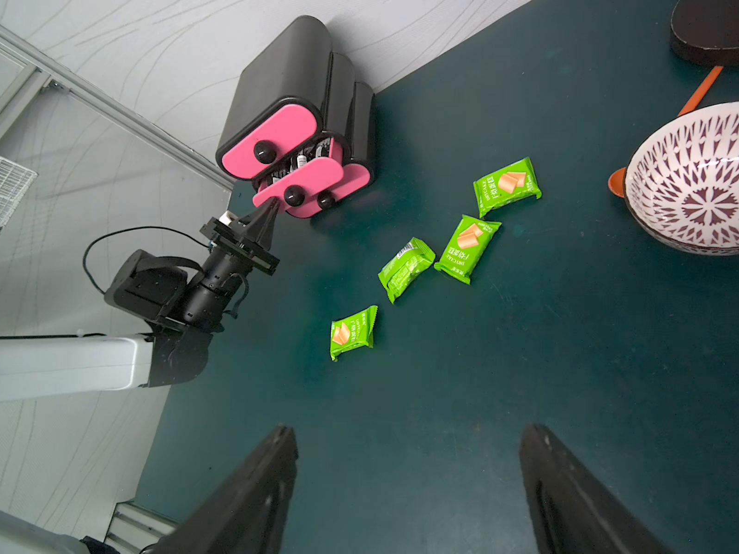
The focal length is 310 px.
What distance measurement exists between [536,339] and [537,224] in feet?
0.403

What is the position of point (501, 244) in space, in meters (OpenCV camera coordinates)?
(0.157, -0.036, 0.351)

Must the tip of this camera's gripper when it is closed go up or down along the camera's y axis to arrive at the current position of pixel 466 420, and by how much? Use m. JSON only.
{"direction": "down", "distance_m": 0.086}

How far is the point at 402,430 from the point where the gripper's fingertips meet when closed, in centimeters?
27.6

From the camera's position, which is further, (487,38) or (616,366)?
(487,38)

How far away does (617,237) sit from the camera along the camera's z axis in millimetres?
280

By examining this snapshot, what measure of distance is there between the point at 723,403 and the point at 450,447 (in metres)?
0.217

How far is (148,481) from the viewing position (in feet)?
2.032

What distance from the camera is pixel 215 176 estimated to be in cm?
93.2

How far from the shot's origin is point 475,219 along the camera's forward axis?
1.219 ft

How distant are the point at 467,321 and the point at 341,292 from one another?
0.689 feet

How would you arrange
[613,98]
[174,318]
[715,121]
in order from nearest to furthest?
1. [715,121]
2. [613,98]
3. [174,318]

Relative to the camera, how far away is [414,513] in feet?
1.014

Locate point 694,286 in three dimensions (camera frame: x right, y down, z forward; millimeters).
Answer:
(270, 8, 232)

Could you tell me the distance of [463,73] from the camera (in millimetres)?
503

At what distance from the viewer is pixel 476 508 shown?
0.277 metres

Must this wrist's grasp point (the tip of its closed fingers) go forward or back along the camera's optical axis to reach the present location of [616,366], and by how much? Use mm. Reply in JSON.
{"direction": "forward", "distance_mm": 151}

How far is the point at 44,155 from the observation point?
0.712 metres

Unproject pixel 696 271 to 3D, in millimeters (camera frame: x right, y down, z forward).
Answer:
(276, -4, 234)

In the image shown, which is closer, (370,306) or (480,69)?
(370,306)

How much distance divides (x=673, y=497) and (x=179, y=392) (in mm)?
756

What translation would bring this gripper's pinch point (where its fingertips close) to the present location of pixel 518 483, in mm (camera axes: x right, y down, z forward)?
(121, 119, 167)

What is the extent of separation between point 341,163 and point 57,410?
70.0 centimetres

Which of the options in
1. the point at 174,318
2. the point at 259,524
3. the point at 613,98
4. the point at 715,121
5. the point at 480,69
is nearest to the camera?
the point at 259,524

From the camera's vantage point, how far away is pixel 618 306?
0.854 ft

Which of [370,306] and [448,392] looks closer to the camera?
[448,392]

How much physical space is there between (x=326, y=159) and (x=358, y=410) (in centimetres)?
33.8
